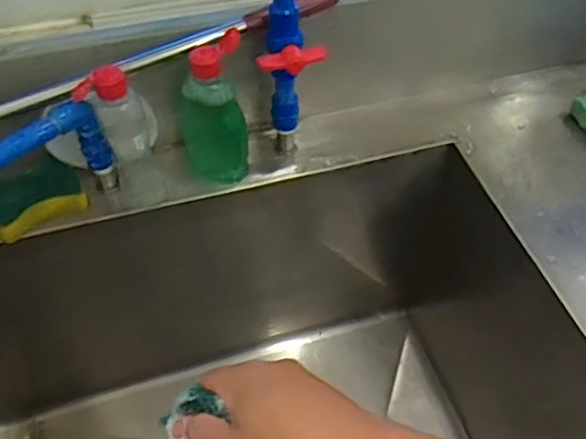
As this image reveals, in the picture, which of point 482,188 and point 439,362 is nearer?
point 482,188

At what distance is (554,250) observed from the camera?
61.7 cm

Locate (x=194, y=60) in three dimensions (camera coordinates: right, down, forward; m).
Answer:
(-0.091, -0.148, 0.567)

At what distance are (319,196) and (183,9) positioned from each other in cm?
42.6

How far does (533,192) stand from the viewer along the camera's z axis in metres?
0.67

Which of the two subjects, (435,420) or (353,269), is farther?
(353,269)

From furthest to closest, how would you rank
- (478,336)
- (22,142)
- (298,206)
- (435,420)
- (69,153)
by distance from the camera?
(298,206) > (435,420) > (478,336) > (69,153) > (22,142)

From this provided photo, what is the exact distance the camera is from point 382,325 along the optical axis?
3.241 feet

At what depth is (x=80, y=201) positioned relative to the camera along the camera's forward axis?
2.072ft

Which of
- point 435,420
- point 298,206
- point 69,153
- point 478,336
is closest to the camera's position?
point 69,153

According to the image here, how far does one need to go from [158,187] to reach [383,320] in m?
0.50

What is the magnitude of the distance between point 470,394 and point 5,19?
747 millimetres

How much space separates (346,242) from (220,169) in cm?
43.1

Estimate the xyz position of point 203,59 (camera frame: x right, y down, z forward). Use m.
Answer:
(-0.083, -0.149, 0.567)

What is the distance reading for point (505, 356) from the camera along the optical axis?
0.73 meters

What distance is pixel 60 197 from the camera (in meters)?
0.62

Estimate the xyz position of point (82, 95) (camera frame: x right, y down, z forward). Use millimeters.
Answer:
(-190, -111, 553)

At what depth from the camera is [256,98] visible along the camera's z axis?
693 mm

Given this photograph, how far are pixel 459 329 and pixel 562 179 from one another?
25.5 cm

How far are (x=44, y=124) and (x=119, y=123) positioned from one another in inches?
2.56

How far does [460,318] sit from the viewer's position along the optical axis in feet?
2.64

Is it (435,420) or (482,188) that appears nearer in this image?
(482,188)

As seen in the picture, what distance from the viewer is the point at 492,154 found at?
69.4cm
